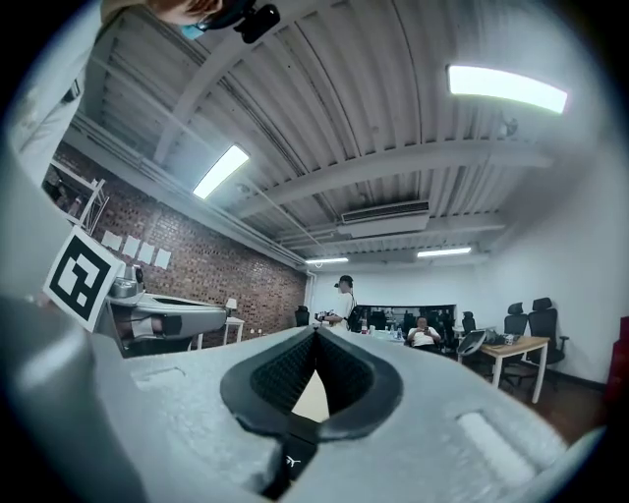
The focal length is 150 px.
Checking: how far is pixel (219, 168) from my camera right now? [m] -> about 1.25 metres
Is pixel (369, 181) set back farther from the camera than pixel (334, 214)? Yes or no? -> no
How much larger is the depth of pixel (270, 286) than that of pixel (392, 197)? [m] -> about 1.69 metres
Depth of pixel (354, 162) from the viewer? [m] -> about 1.70 metres
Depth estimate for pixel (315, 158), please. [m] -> about 1.79 metres
